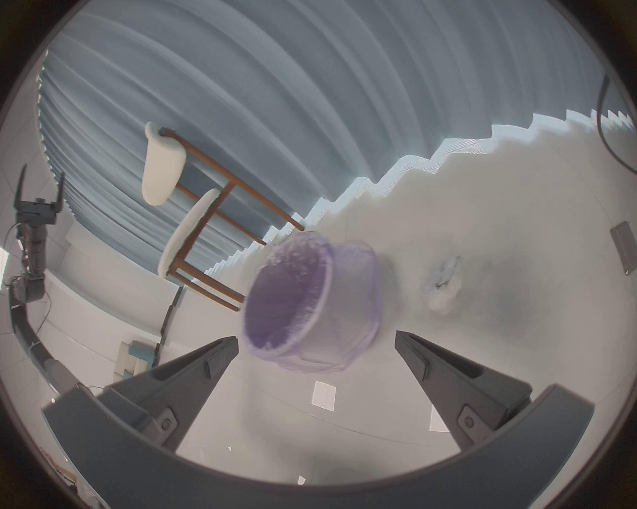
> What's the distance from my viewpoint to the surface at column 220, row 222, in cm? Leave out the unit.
98.9
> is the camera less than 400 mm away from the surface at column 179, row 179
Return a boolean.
False
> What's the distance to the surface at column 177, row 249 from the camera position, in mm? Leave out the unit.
396
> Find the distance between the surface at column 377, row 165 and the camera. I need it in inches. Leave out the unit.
21.8
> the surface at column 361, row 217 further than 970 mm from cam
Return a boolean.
False
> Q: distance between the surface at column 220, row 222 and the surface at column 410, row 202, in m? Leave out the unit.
1.038
